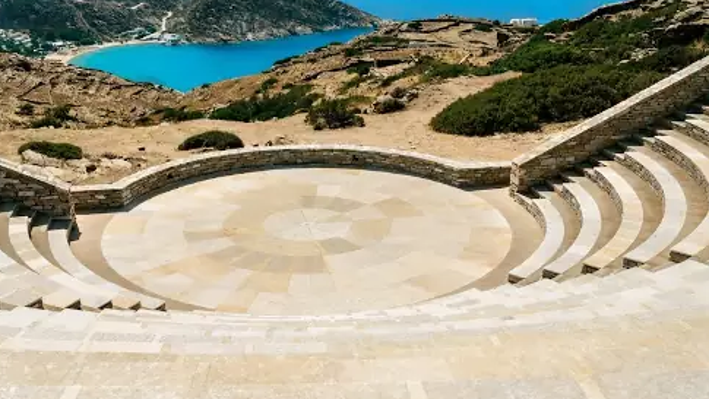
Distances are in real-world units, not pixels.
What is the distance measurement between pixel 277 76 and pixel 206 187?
3538cm

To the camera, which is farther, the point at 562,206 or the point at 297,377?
the point at 562,206

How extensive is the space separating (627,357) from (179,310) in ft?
22.6

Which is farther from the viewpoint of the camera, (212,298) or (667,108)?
(667,108)

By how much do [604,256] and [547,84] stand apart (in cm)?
1531

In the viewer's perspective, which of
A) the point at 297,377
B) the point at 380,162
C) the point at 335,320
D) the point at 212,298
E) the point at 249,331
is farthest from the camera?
the point at 380,162

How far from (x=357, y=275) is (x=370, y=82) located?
26161 mm

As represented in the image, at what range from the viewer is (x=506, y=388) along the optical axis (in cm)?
470

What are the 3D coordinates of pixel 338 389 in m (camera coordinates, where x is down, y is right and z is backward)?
(1.45, -0.13, -4.57)

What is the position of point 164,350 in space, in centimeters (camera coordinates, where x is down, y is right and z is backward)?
(135, -171, -522)

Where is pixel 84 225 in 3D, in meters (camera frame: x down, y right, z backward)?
(0.62, -6.30, -13.26)

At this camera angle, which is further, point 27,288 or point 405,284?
point 405,284

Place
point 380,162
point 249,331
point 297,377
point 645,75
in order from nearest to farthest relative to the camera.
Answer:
1. point 297,377
2. point 249,331
3. point 380,162
4. point 645,75

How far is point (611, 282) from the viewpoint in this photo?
8.40m

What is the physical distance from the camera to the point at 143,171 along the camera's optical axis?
15.3m

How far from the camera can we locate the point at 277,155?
17.4 m

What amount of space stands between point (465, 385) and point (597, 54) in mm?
29875

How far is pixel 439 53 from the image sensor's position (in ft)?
162

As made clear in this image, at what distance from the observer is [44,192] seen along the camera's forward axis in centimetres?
1282

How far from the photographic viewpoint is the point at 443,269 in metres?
11.4

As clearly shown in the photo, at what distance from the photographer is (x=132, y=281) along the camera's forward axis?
424 inches

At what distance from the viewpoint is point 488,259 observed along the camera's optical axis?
11.8 m

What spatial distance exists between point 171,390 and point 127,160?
1582 centimetres
